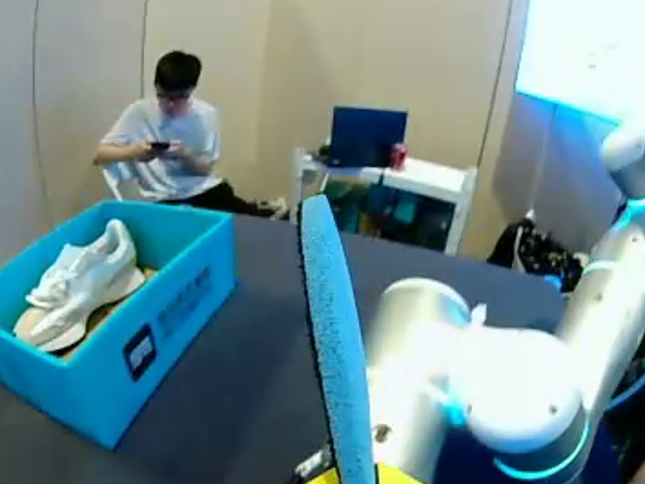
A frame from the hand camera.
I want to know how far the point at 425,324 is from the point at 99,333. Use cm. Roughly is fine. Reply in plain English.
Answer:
The vector from the point at 425,324 to the point at 99,333 has a length of 32 cm.
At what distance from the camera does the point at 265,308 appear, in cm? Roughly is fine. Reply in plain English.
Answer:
The range from the camera to the point at 265,308 is 63 cm.
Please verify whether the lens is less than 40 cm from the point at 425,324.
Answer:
Yes
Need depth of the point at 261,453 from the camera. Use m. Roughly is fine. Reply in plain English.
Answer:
The point at 261,453 has a depth from the camera of 0.38 m.
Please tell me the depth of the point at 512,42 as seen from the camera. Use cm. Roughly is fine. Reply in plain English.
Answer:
From where the picture was taken, the point at 512,42 is about 163 cm away.
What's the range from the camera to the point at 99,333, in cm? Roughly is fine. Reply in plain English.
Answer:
Looking through the camera, the point at 99,333 is about 34 cm away.
